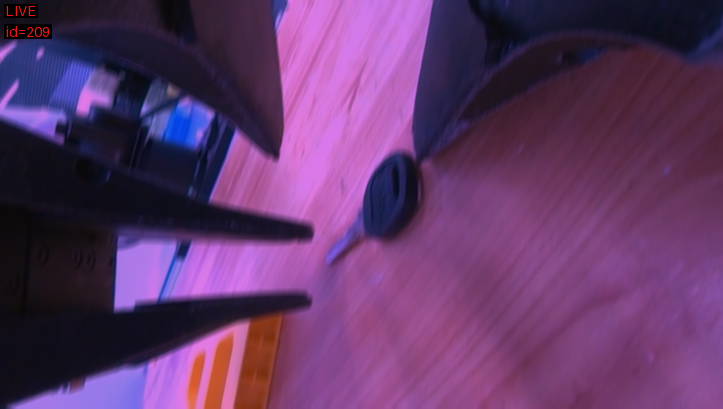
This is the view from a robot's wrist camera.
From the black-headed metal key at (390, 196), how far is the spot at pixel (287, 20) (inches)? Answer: 11
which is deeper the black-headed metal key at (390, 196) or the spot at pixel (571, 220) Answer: black-headed metal key at (390, 196)
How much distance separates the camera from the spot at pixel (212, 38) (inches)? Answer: 3
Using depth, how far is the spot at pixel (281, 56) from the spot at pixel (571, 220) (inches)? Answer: 12
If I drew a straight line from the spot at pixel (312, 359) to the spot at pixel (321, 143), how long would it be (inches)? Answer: 4
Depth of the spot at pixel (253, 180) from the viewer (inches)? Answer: 14
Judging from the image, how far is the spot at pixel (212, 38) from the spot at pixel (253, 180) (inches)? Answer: 11
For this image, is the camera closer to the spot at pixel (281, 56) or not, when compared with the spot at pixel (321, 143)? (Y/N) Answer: N
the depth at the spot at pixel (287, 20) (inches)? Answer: 15
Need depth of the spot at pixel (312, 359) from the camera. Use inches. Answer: 7
